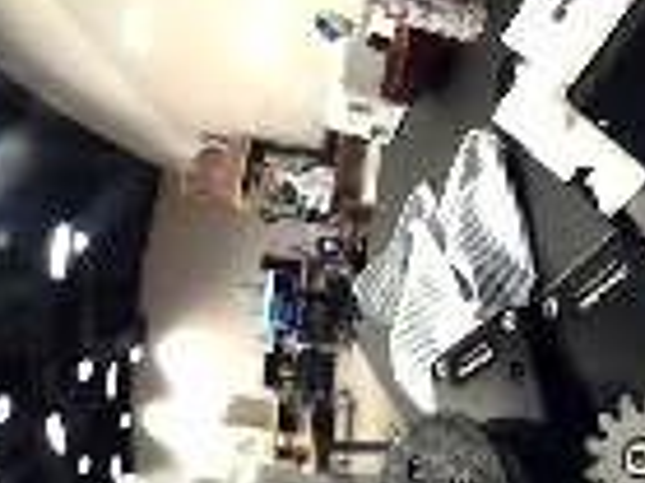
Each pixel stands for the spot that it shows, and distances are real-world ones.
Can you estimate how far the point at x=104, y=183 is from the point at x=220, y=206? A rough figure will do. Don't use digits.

six feet

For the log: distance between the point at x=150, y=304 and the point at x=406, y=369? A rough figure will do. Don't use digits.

twenty-two feet

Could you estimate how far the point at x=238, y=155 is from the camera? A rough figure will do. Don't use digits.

nine feet

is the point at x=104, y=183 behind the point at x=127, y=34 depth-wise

yes

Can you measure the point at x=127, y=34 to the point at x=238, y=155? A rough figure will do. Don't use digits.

five feet

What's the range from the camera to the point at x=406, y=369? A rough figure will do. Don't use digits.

one foot

